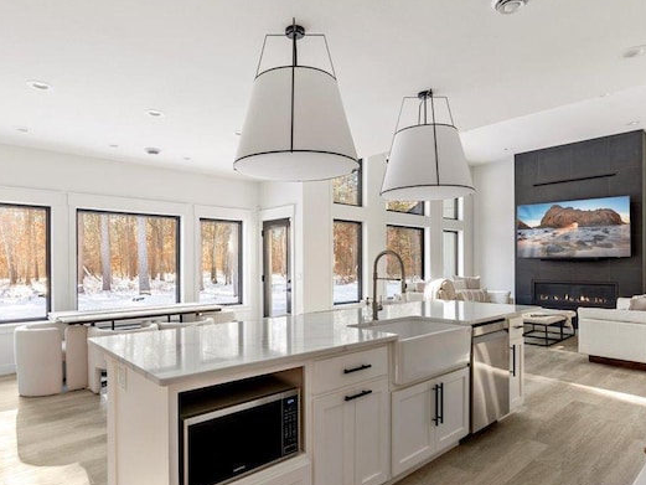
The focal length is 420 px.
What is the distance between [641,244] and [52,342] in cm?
879

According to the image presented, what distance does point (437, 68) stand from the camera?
3.15 m

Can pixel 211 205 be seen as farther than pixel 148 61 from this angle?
Yes

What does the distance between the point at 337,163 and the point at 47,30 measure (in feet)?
6.25

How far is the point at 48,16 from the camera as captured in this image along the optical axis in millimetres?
2379

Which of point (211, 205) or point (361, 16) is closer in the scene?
point (361, 16)

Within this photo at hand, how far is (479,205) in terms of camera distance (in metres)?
10.0

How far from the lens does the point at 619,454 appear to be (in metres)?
2.80

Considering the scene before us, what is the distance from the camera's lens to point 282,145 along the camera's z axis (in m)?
2.00

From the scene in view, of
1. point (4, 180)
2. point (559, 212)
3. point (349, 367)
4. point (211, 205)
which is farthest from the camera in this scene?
point (559, 212)

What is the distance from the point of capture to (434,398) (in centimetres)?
255

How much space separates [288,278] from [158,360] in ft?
16.0

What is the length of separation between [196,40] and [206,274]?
441cm

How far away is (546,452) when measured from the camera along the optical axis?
2.83 metres

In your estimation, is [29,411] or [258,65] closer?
[258,65]

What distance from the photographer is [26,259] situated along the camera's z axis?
5029 millimetres

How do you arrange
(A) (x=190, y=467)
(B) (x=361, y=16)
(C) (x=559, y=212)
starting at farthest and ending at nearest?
(C) (x=559, y=212) → (B) (x=361, y=16) → (A) (x=190, y=467)

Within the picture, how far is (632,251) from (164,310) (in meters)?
7.65

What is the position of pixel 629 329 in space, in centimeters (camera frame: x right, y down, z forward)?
(364, 104, 504)

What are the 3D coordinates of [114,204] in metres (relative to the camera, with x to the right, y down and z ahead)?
(-2.81, -0.51, 5.61)

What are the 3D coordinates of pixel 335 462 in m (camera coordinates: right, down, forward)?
(0.06, 1.05, 1.96)

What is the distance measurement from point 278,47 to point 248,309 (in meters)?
4.83

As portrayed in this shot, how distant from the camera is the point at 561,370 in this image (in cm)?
494
